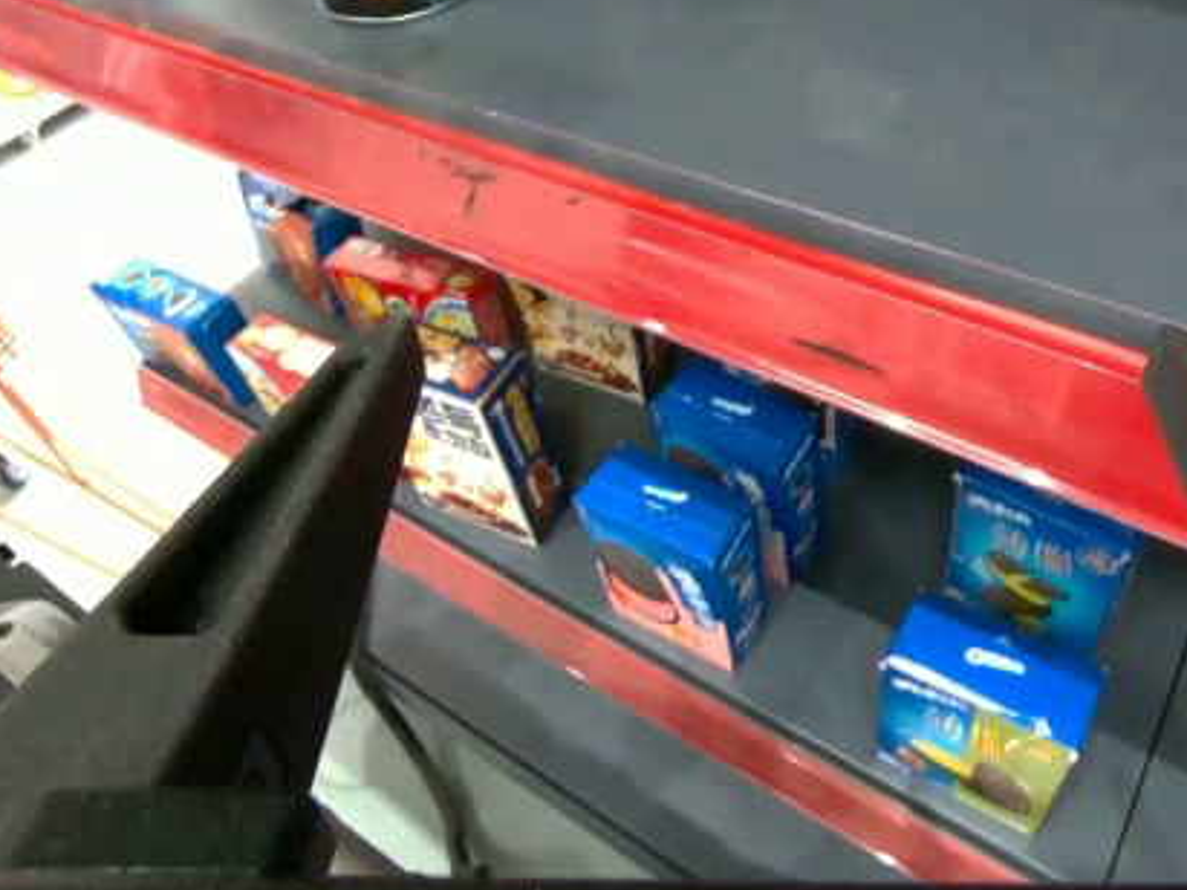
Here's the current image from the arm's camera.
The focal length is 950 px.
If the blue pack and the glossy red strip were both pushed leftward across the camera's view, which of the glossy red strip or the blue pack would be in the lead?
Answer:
the glossy red strip
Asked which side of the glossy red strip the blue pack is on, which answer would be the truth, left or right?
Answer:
right
